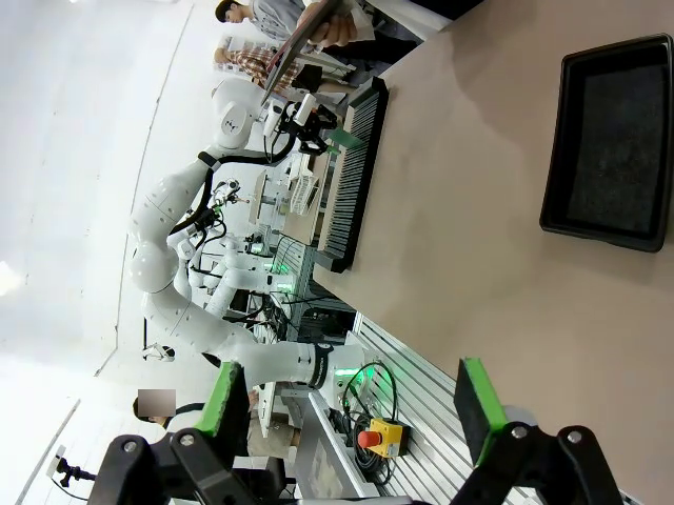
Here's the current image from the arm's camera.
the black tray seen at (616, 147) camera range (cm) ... 26.4
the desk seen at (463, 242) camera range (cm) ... 49.6
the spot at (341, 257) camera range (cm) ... 87.9
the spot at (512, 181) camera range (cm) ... 41.6
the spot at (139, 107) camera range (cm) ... 405.6
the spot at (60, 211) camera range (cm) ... 396.5
